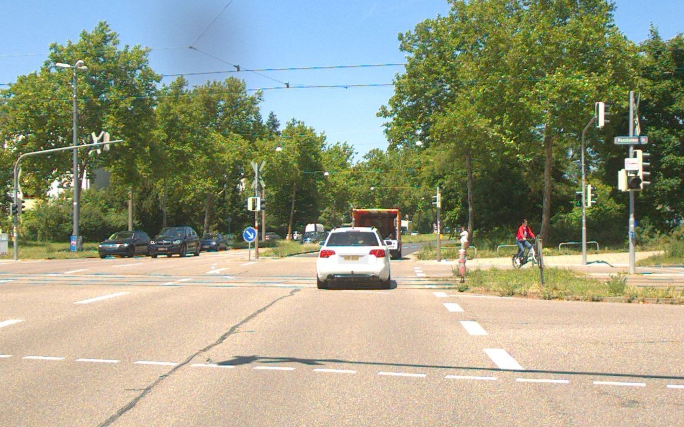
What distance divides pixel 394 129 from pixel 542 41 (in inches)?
489

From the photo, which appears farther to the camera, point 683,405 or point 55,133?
point 55,133

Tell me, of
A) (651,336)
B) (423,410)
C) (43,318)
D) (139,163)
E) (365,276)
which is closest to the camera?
(423,410)

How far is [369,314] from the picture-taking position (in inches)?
563

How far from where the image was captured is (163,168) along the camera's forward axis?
61029 millimetres

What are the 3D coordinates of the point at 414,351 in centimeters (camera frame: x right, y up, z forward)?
(86, -156, 1031)

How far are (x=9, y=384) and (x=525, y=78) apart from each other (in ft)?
122

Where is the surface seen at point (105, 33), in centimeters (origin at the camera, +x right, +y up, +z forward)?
(-1567, 1134, 5821)

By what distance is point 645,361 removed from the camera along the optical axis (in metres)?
9.20

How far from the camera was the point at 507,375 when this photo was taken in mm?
8448

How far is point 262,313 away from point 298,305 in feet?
5.40

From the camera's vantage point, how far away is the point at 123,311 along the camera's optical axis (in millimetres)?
15179

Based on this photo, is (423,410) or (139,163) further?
(139,163)

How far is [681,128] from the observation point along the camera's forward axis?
153ft

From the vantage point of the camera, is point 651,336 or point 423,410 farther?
point 651,336

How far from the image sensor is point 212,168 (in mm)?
79244

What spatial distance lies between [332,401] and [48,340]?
5474mm

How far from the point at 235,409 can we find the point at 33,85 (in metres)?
51.9

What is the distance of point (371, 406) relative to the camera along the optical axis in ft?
23.9

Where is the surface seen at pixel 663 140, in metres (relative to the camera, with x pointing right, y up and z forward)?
(16.82, 3.66, 45.29)

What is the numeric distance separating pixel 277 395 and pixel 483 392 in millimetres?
1842

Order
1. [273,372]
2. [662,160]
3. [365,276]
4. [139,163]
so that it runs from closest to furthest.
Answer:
1. [273,372]
2. [365,276]
3. [662,160]
4. [139,163]

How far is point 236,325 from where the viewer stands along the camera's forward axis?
42.4 ft
